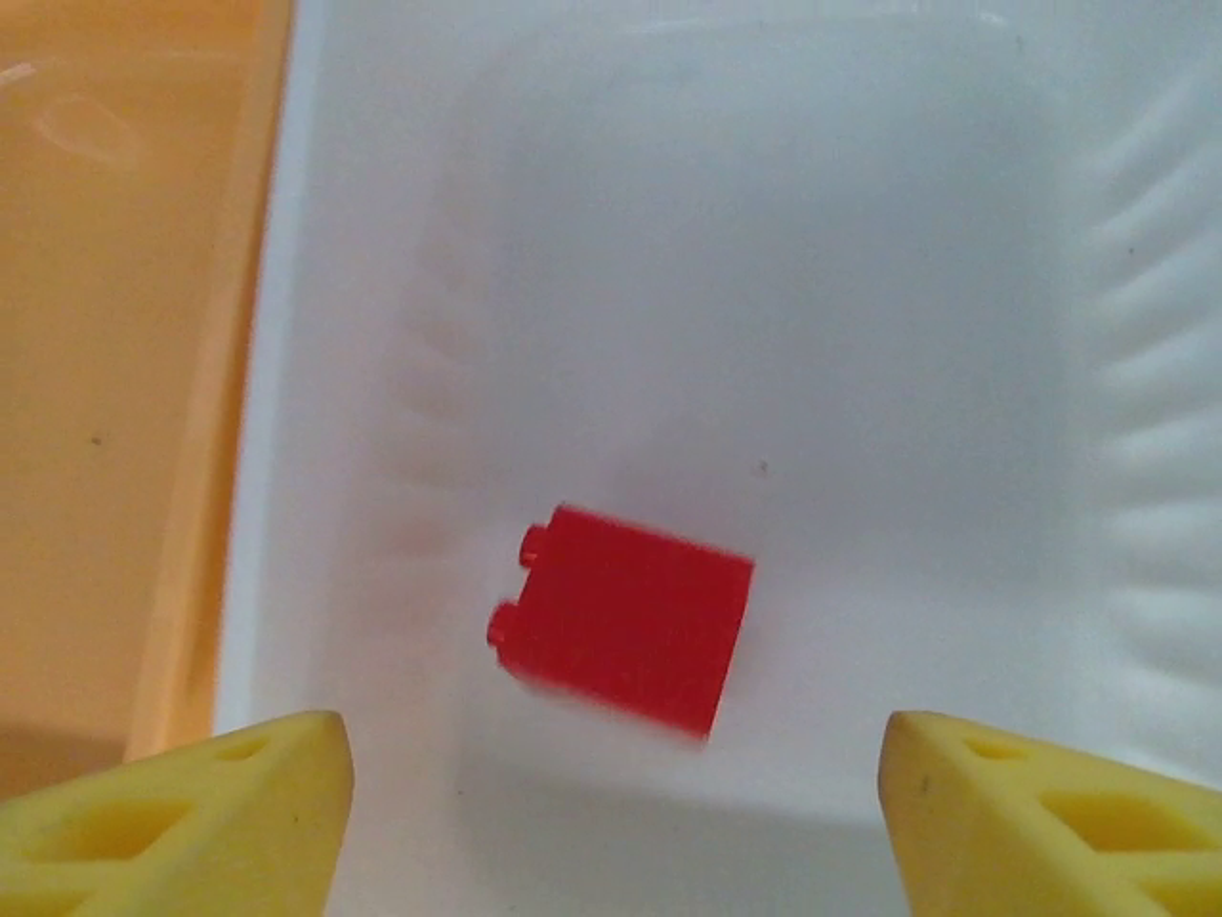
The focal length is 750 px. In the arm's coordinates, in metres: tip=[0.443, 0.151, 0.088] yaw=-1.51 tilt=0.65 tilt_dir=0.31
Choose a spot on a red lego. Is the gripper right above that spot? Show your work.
Red lego: pixel (621, 621)
Going straight down, the gripper lands at: (658, 705)
Gap right in the picture: about -0.007 m
Gap up in the picture: about 0.014 m
Picture right, in the arm's axes = (cos(yaw), sin(yaw)) = (cos(-1.51), sin(-1.51)) = (0.061, -0.998)
Picture up, in the arm's axes = (-sin(yaw), cos(yaw)) = (0.998, 0.061)
Move = gap right * picture right + gap up * picture up = -0.007 * (0.061, -0.998) + 0.014 * (0.998, 0.061) = (0.014, 0.008) m
New position = tip + move = (0.443, 0.151) + (0.014, 0.008) = (0.457, 0.159) m
Distance to move = sqrt(0.014^2 + 0.008^2) = 0.016 m
Lined up (within 0.02 m)? 0.016 < 0.02, so yes
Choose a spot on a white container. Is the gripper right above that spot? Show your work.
White container: pixel (898, 285)
Going straight down, the gripper lands at: (658, 705)
Gap right in the picture: about 0.051 m
Gap up in the picture: about 0.087 m
Picture right, in the arm's axes = (cos(yaw), sin(yaw)) = (cos(-1.51), sin(-1.51)) = (0.061, -0.998)
Picture up, in the arm's axes = (-sin(yaw), cos(yaw)) = (0.998, 0.061)
Move = gap right * picture right + gap up * picture up = 0.051 * (0.061, -0.998) + 0.087 * (0.998, 0.061) = (0.090, -0.046) m
New position = tip + move = (0.443, 0.151) + (0.090, -0.046) = (0.533, 0.105) m
Distance to move = sqrt(0.090^2 + (-0.046)^2) = 0.101 m
Lined up (within 0.02 m)? 0.101 >= 0.02, so no
